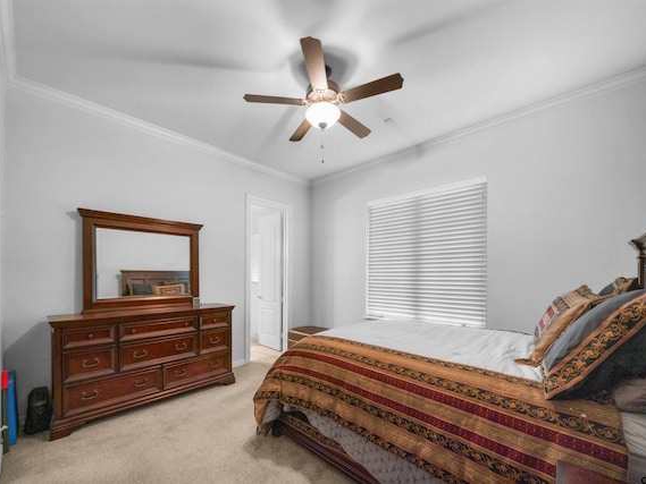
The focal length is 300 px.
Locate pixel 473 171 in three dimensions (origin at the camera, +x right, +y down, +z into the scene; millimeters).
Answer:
(1656, -777, 3321)

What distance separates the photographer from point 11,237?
93.6 inches

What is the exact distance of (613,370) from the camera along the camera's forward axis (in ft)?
3.78

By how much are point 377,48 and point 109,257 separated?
9.88 feet

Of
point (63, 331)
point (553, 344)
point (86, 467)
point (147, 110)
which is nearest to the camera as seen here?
point (553, 344)

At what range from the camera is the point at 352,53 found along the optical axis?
7.00ft

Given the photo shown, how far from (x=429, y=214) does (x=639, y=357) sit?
2725 mm

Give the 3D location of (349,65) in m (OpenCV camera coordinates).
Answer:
(0.19, -1.34, 2.25)

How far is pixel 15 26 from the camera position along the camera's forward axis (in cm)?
183

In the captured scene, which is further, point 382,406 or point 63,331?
point 63,331

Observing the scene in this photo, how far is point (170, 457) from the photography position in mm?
2004

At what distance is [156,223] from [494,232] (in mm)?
3600

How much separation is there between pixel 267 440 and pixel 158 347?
1371 mm

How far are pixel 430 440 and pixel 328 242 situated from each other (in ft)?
11.6

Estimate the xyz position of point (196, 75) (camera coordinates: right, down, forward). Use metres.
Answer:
(-1.01, -1.33, 2.35)

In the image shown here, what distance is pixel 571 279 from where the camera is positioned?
2703 millimetres

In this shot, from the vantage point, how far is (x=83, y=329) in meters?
2.36

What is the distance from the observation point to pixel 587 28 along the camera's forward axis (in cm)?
196

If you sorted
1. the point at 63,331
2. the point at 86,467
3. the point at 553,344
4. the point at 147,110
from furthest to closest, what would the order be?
the point at 147,110
the point at 63,331
the point at 86,467
the point at 553,344

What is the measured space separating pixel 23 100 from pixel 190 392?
3049mm

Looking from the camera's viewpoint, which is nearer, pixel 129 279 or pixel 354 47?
pixel 354 47

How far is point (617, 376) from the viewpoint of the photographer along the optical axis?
1.15m

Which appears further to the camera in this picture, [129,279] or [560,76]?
[129,279]
